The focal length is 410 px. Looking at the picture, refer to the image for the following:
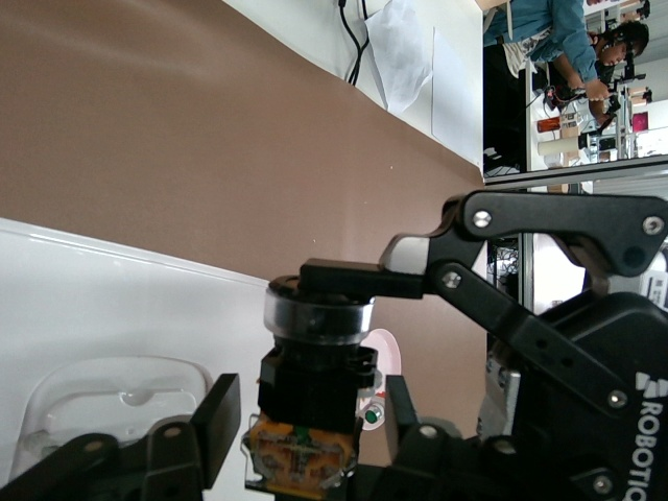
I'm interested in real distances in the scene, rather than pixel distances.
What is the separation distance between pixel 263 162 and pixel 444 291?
0.467 meters

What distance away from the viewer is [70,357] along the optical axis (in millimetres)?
241

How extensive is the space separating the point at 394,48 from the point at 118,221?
2.245ft

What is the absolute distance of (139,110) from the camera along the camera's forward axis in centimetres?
42.8

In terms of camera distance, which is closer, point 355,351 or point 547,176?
point 355,351

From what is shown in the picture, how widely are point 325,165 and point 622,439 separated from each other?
592 mm

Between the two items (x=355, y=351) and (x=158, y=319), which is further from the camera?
(x=158, y=319)

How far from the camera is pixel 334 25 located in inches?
27.74

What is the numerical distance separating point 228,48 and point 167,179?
0.660 feet

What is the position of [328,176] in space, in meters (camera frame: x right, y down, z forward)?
(-0.015, -0.131, 0.678)

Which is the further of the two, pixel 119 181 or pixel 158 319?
pixel 119 181

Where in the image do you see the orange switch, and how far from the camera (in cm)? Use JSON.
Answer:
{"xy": [313, 403], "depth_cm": 13.9}

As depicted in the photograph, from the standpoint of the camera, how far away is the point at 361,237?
75.0cm

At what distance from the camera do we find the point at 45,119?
36.2cm

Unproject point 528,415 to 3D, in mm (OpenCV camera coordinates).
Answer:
(60, 50, 126)

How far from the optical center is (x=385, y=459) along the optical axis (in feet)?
2.670

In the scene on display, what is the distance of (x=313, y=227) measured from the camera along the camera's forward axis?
0.647 meters

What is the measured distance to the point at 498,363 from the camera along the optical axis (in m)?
0.134
